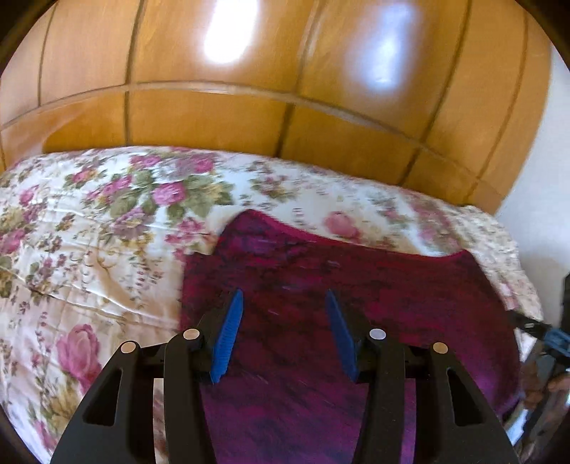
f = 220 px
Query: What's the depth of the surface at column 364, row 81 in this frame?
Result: 15.0 in.
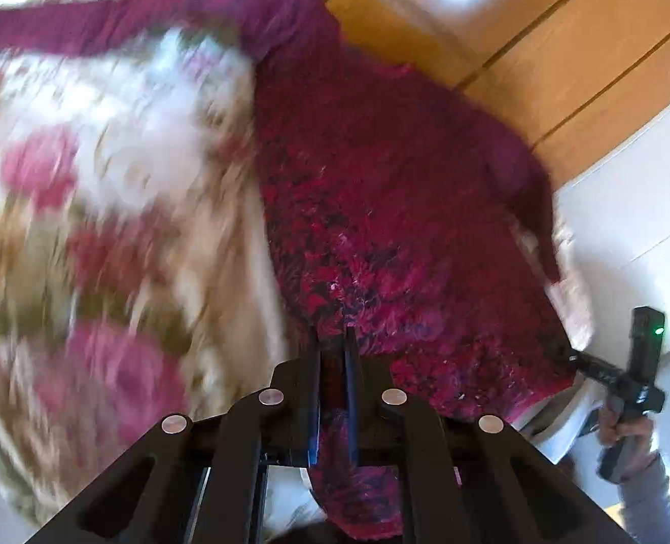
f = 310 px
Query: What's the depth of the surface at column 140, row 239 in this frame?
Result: 5.5 in.
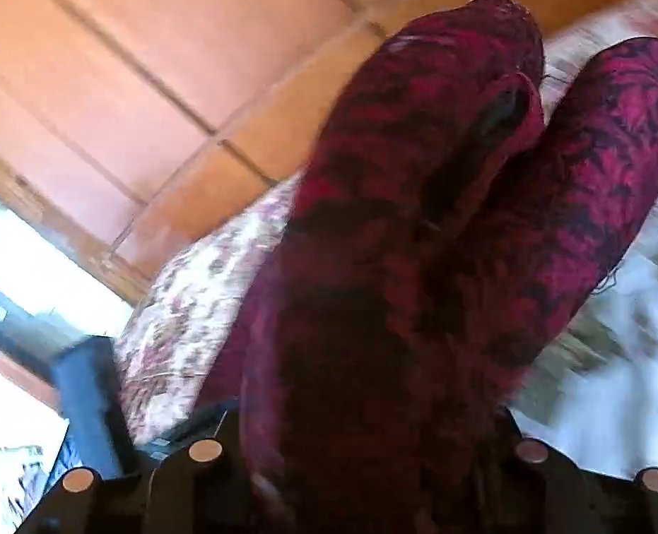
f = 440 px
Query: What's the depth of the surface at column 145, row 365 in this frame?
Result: 30.7 in.
